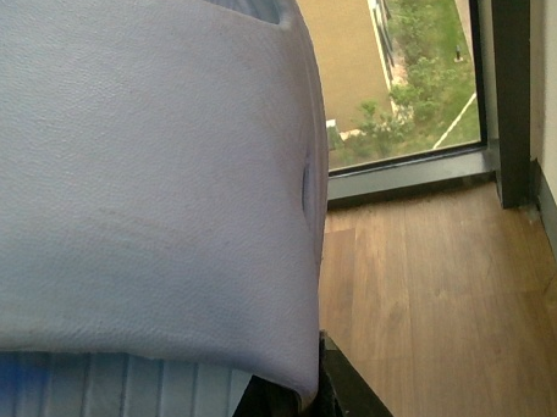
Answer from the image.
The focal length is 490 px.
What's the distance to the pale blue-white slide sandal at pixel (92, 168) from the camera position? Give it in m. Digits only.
0.07
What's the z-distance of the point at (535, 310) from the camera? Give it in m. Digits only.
0.79
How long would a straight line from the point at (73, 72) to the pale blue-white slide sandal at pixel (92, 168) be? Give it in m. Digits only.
0.02
